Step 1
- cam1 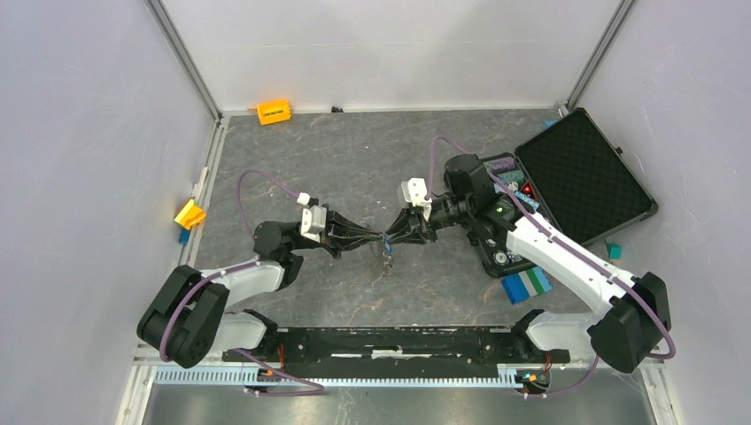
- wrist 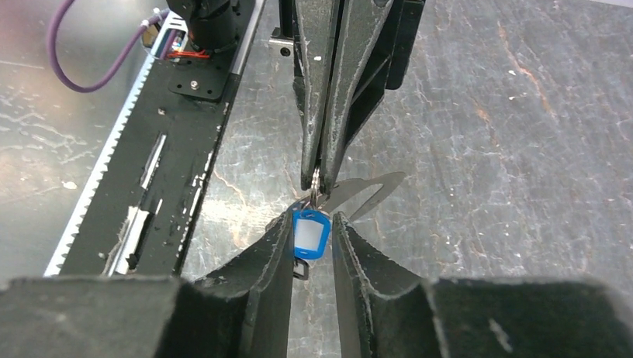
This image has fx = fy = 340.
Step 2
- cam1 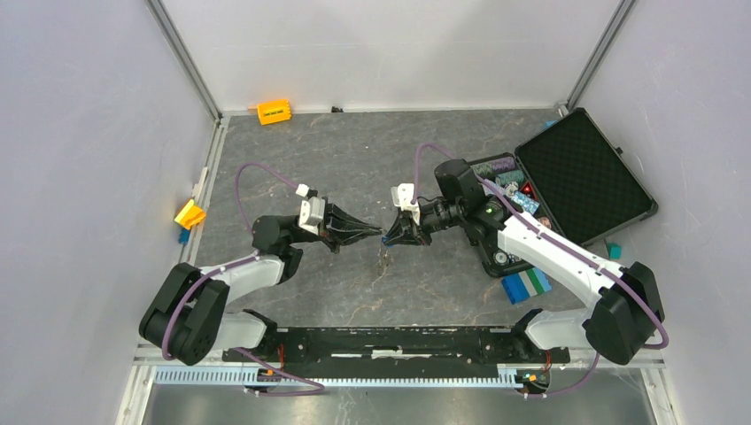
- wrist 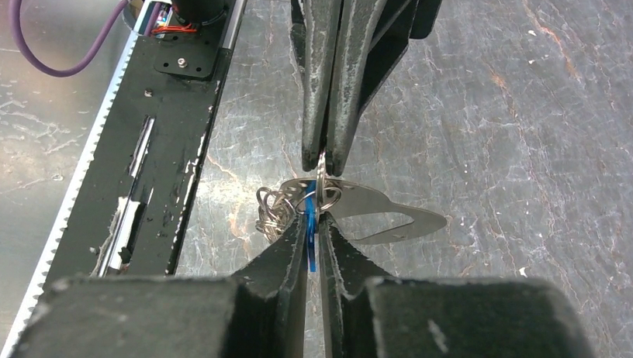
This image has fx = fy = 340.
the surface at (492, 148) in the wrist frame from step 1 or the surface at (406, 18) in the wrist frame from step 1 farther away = The surface at (492, 148) in the wrist frame from step 1.
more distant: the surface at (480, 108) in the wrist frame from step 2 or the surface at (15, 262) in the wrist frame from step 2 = The surface at (480, 108) in the wrist frame from step 2.
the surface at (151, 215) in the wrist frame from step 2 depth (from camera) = 34.8 centimetres.
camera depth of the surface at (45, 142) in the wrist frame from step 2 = 36.9 centimetres.
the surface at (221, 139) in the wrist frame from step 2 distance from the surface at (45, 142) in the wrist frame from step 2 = 19.4 centimetres.
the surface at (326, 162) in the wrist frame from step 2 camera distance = 10.2 centimetres.
